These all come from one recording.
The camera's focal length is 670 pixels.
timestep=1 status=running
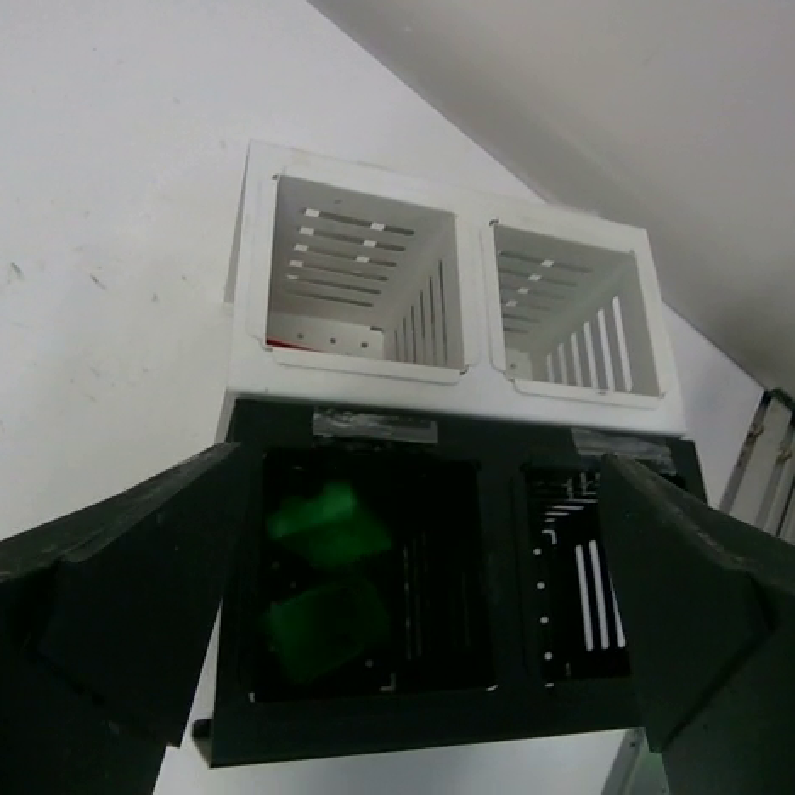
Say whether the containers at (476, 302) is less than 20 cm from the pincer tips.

Yes

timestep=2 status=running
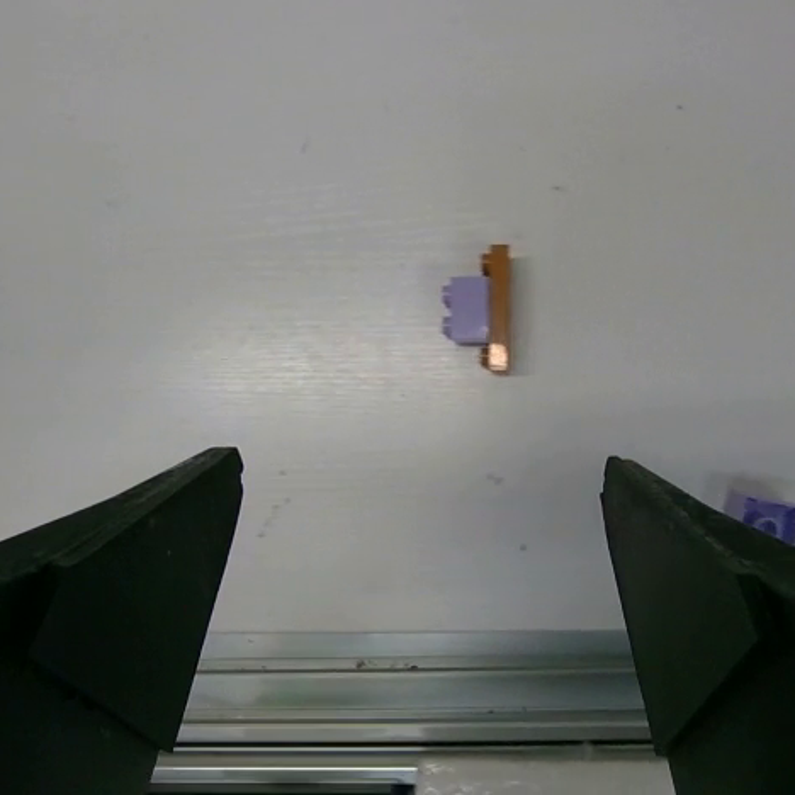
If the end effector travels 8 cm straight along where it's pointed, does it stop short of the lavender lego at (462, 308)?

Yes

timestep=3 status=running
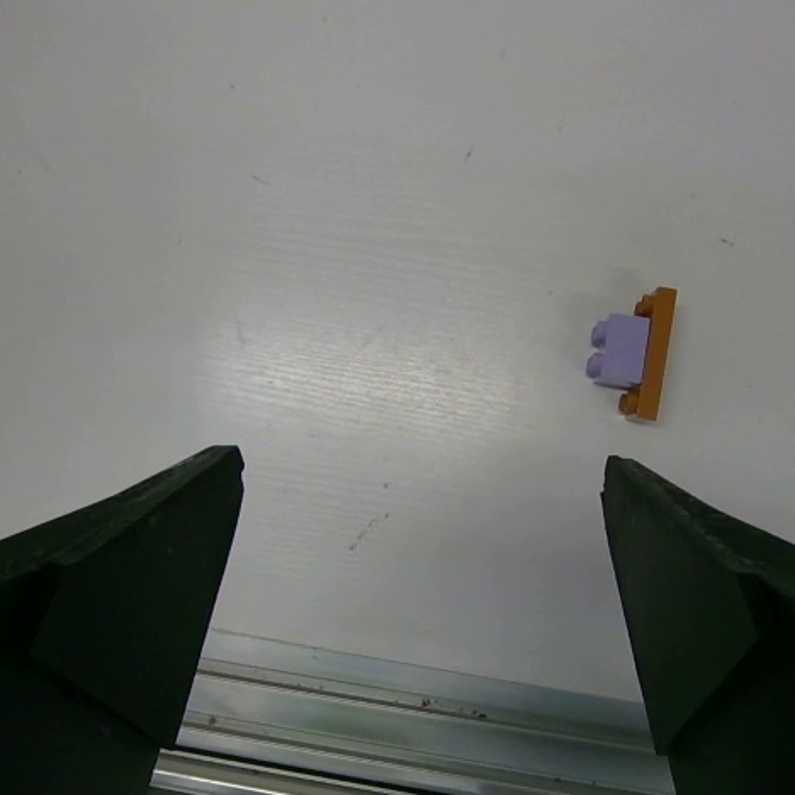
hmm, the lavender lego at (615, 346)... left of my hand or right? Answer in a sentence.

That's right.

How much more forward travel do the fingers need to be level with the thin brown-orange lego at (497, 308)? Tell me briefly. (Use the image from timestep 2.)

16.3 cm forward.

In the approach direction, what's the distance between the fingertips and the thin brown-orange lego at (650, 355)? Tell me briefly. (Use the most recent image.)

About 13.1 cm.

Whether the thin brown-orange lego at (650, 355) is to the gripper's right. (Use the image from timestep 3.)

Yes

